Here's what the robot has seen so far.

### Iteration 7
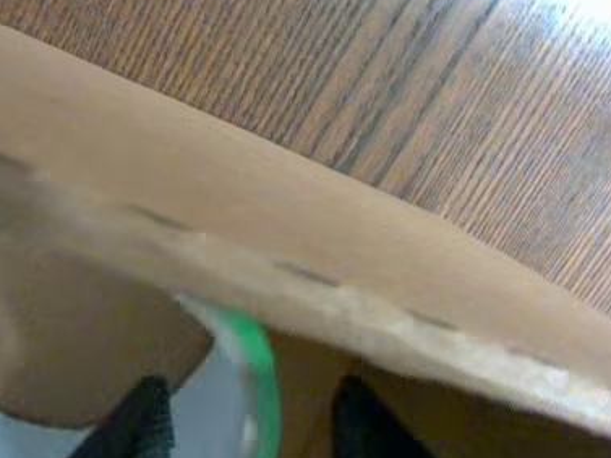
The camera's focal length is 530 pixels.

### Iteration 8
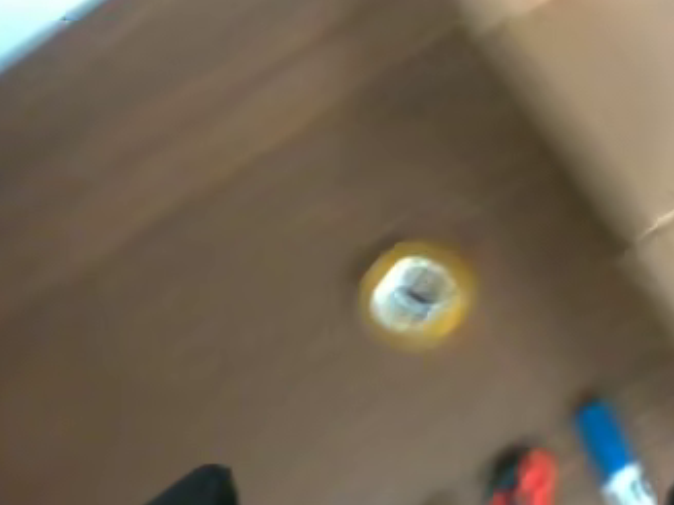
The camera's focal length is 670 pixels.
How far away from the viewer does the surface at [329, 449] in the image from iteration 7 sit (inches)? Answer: 6.2 inches
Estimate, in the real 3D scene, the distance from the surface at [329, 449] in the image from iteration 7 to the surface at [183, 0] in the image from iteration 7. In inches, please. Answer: 5.1 inches
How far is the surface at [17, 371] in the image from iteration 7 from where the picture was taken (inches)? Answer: 5.3 inches
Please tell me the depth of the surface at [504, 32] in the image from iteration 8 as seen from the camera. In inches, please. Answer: 12.6 inches
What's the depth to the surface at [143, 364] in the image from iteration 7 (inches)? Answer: 5.7 inches
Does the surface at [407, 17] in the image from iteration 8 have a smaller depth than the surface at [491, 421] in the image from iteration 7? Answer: no
